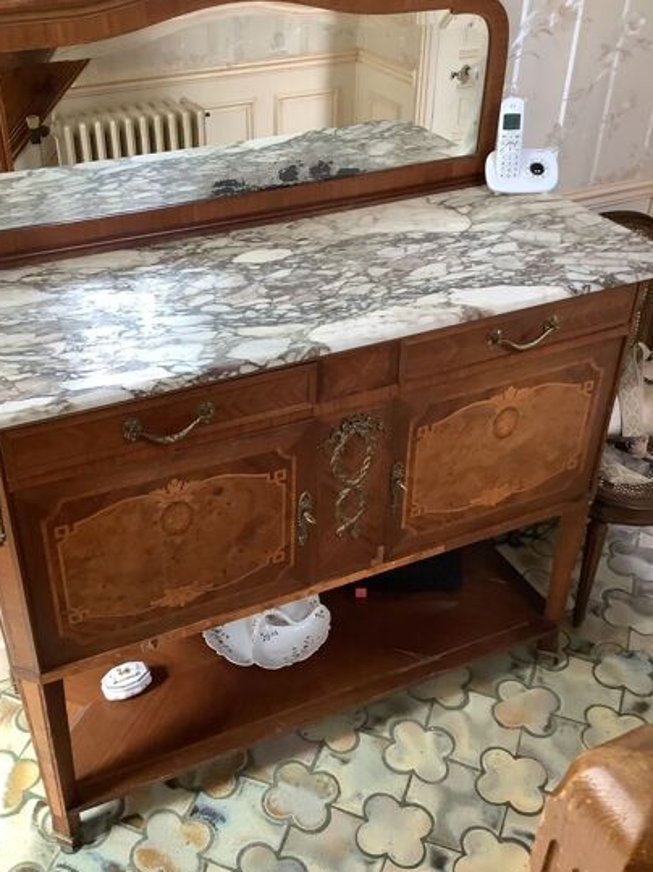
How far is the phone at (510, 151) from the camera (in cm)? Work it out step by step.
Edge pixels: (517, 97), (517, 195)
True size across the line of sight: about 18.7 cm
Size in the image = 195 - 97 = 98 px
Focal length: about 930 px
Distance = focal length * true size / size in the image = 930 * 18.7 / 98 = 177.5 cm
